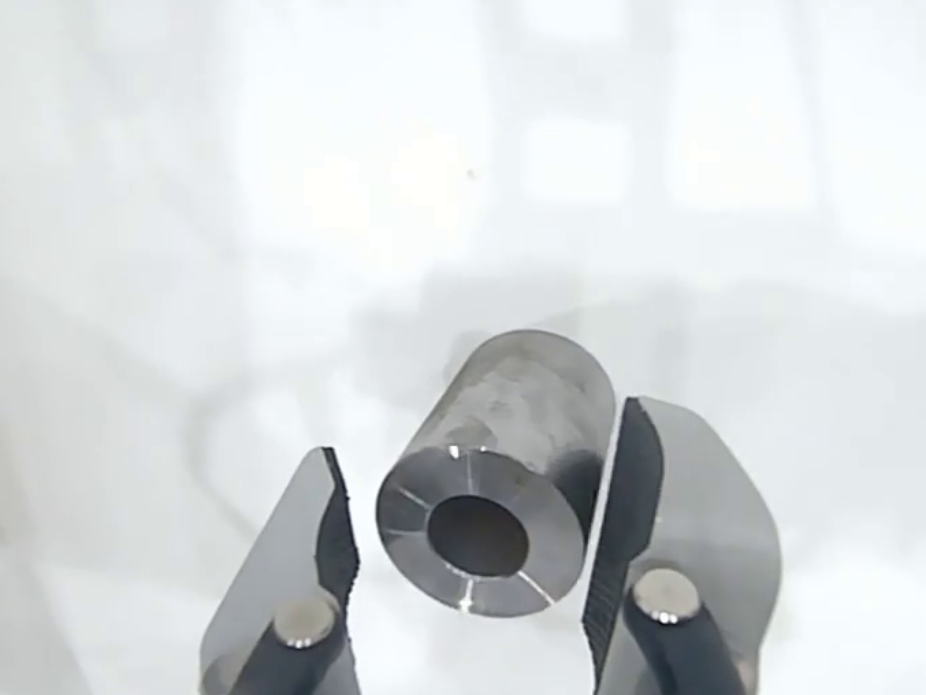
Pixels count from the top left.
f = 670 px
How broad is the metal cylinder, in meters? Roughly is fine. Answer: 0.03 m
